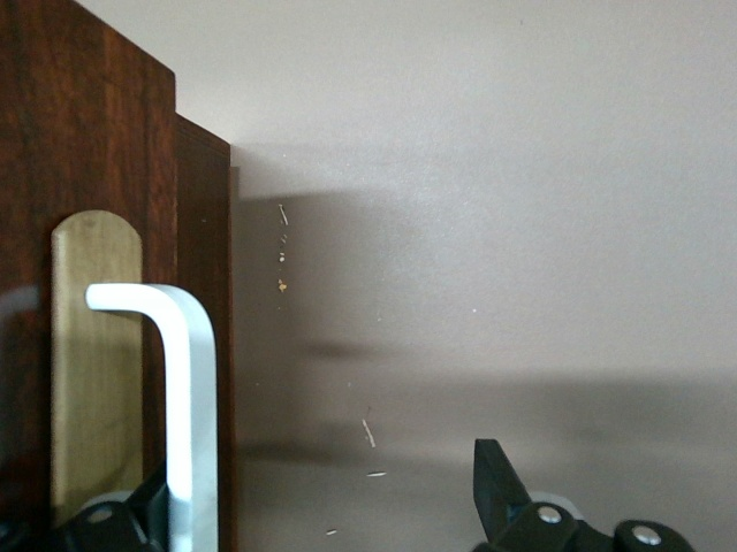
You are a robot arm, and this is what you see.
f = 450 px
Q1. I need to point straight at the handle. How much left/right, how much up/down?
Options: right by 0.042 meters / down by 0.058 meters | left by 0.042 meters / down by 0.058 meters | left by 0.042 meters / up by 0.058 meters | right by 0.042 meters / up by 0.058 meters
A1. left by 0.042 meters / up by 0.058 meters

